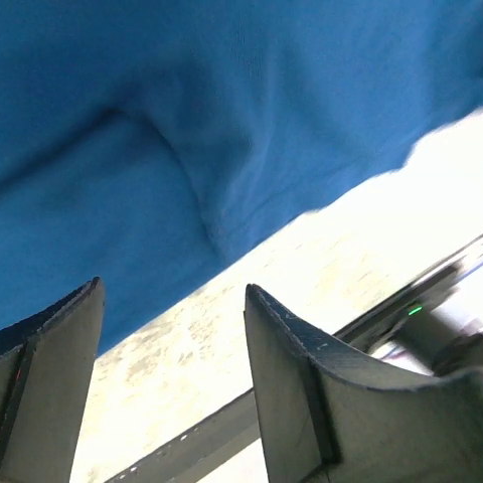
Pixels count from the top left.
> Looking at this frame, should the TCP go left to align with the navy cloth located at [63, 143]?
Yep
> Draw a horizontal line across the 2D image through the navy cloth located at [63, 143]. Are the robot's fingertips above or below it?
Below
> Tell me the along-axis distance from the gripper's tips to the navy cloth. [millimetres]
About 45 mm
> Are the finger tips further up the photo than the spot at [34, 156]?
Nope
